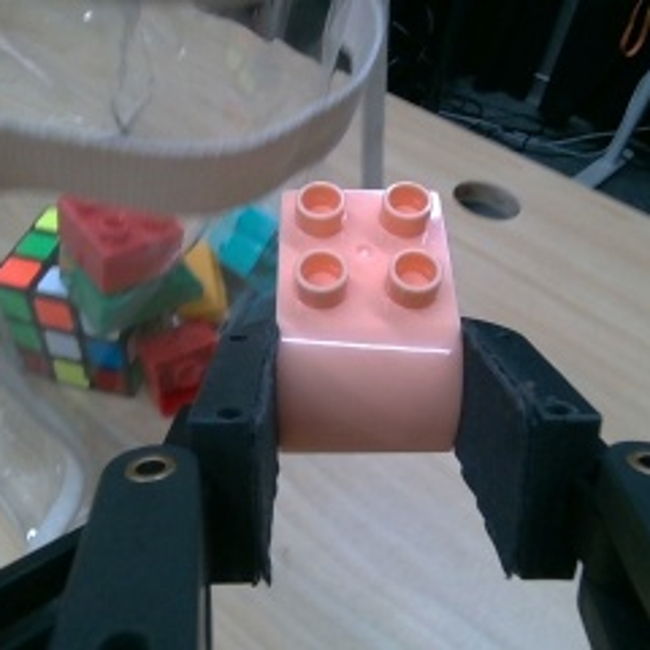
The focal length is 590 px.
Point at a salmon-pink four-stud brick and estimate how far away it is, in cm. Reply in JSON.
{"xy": [369, 310], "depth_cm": 8.8}
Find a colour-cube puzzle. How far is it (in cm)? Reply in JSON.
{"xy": [44, 310], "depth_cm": 23.3}
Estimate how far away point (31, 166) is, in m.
0.120
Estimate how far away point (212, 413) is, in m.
0.068
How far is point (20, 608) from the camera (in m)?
0.059
